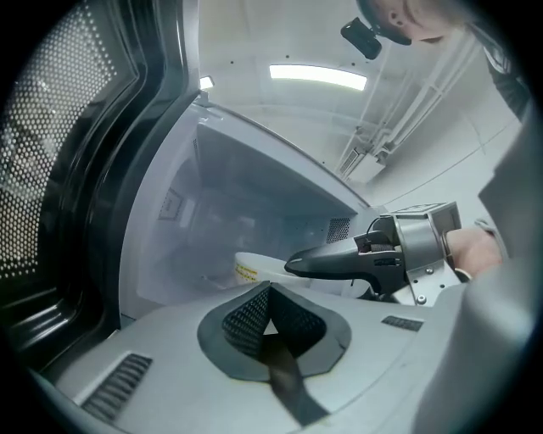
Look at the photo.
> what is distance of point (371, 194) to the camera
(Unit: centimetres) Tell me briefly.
In camera coordinates, point (371, 194) has a depth of 264.3cm.
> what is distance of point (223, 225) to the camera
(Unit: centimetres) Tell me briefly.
In camera coordinates, point (223, 225) has a depth of 35.5cm.
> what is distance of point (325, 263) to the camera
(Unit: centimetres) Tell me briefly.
In camera coordinates, point (325, 263) has a depth of 10.4cm.
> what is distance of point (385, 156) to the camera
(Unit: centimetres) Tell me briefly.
In camera coordinates, point (385, 156) has a depth of 183.7cm.
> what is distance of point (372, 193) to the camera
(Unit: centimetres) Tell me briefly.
In camera coordinates, point (372, 193) has a depth of 260.5cm.
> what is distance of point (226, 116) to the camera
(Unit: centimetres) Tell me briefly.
In camera coordinates, point (226, 116) has a depth of 10.9cm.
